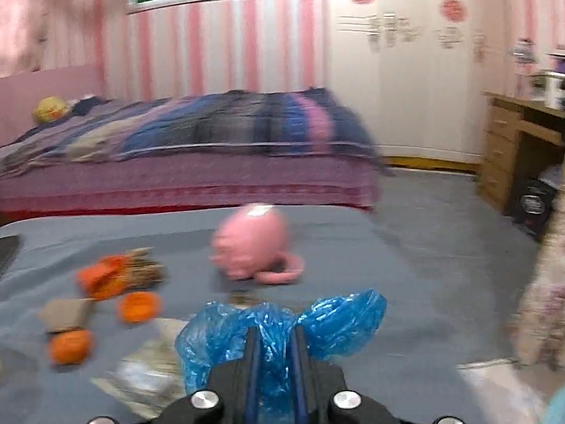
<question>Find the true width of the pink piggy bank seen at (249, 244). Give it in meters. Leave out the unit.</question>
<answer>0.090</answer>
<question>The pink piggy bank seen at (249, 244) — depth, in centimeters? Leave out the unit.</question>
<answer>37.3</answer>
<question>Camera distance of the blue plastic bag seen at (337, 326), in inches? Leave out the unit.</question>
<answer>5.1</answer>
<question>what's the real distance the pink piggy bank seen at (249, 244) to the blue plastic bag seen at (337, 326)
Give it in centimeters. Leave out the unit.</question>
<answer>25.0</answer>
